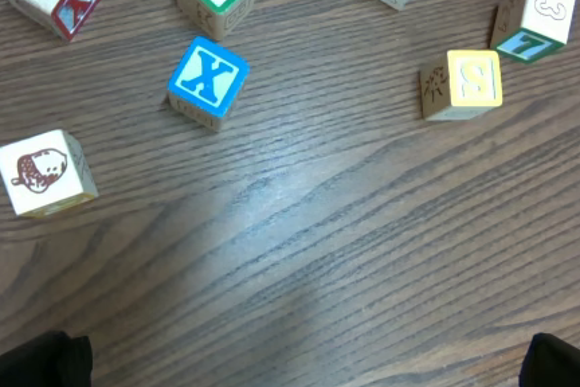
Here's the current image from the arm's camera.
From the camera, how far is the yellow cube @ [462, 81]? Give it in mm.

228

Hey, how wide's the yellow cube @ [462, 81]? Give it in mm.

42

